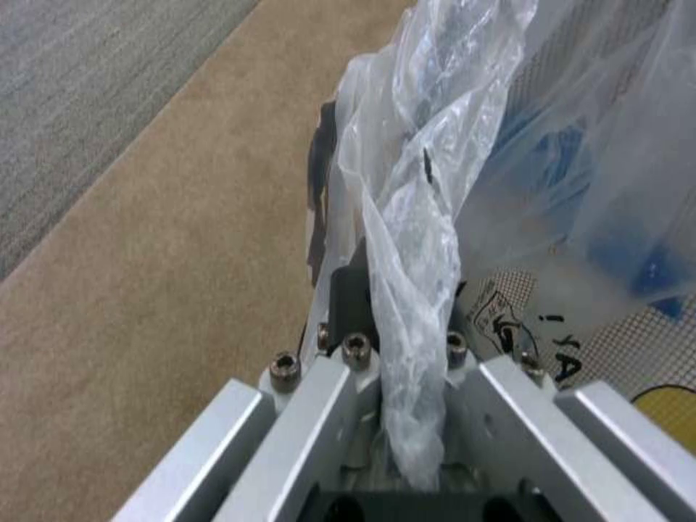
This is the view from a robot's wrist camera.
In camera coordinates, the surface at (61, 438) has a depth of 375 millimetres.
Of the pair the surface at (267, 498) and the surface at (321, 80), the one farther out is the surface at (321, 80).
In camera coordinates, the surface at (68, 109) has a depth of 612 millimetres.
The camera's distance to the surface at (43, 59) comes out to 666 millimetres.
From where the picture was taken, the surface at (147, 294) is about 466 millimetres away.
The depth of the surface at (556, 199) is 203 millimetres.
